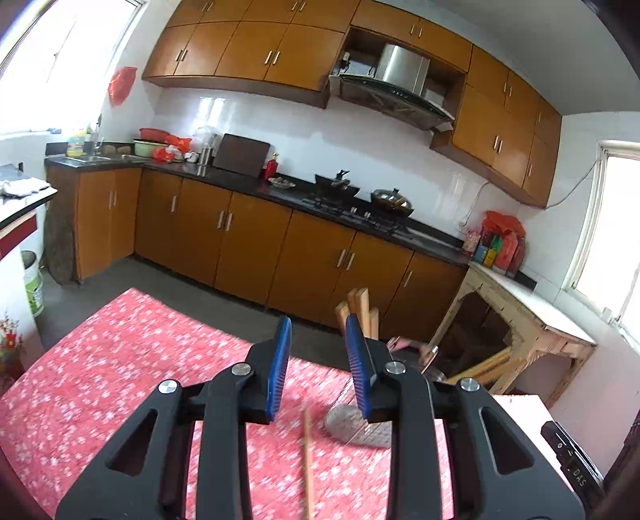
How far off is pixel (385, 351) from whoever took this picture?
9 centimetres
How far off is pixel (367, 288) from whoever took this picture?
150 centimetres
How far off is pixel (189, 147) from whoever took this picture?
170 centimetres
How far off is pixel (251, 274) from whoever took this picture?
151 centimetres
